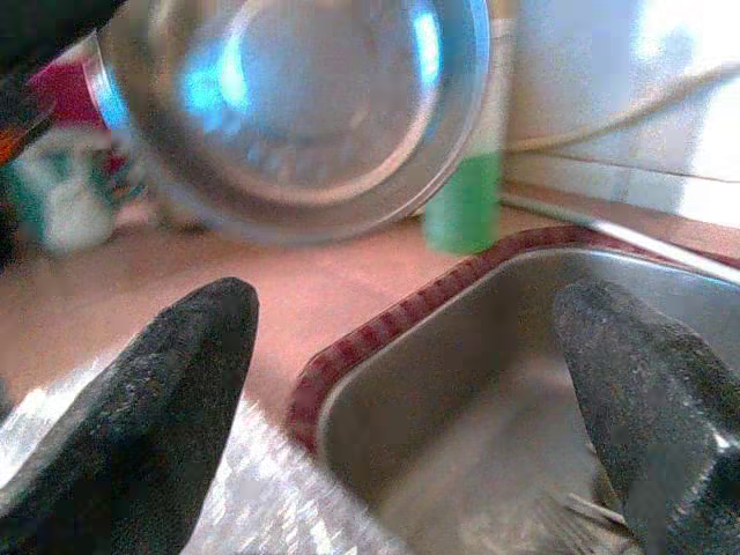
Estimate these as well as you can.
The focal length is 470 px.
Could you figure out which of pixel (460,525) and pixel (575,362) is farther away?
pixel (460,525)
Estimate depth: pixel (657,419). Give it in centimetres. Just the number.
6.7
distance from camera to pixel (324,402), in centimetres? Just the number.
26.3
